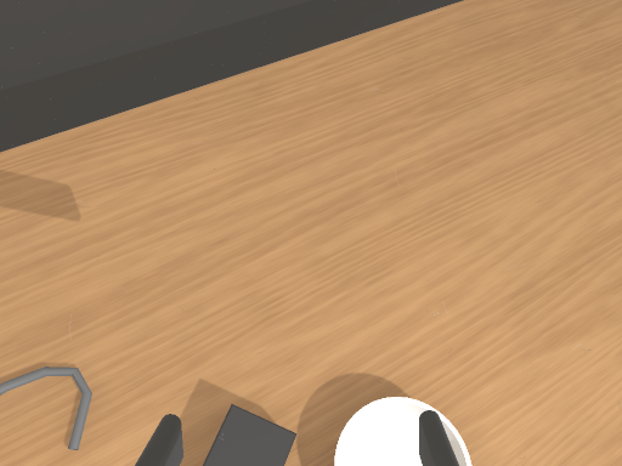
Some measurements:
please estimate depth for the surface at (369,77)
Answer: 20.1 in
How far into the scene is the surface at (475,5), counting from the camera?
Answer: 23.0 in
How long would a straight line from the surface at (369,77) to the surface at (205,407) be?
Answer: 12.2 in
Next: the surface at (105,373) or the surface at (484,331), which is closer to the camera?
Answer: the surface at (105,373)
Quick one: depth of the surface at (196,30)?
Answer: 26.7 in
